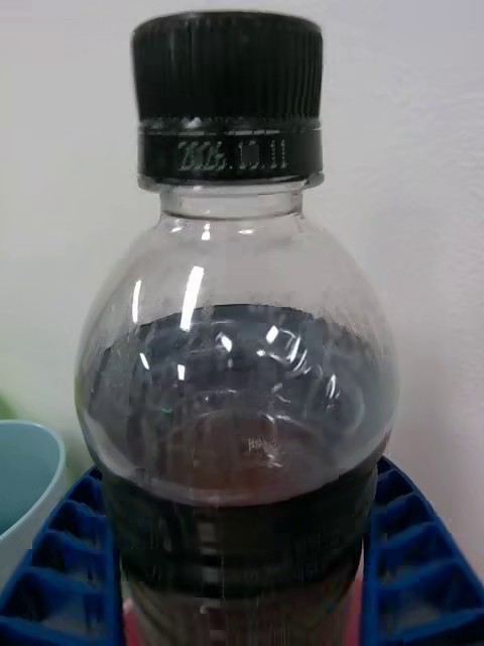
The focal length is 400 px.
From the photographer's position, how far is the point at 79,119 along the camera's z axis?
0.229 metres

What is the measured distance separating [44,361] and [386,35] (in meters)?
0.334

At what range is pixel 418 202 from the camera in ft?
0.546

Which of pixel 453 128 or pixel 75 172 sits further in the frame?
pixel 75 172

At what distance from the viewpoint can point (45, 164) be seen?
0.257 metres

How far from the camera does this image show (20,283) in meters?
0.322

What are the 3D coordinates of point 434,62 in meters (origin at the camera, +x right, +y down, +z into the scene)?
(0.076, -0.102, 0.151)

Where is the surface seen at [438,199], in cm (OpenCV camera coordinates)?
(8.3, -5.2, 16.3)

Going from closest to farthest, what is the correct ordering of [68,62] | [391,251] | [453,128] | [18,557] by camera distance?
[453,128]
[391,251]
[68,62]
[18,557]

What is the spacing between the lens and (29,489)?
367 millimetres

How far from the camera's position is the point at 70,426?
369 millimetres

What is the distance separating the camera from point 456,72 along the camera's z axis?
14.9 centimetres

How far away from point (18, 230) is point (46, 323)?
7.5cm

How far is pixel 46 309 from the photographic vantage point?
1.034 ft

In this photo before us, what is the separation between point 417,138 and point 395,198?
24 millimetres

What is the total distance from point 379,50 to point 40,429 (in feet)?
1.185

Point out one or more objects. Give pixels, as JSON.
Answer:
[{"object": "black cap", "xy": [228, 72]}]

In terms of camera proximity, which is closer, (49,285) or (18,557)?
(18,557)
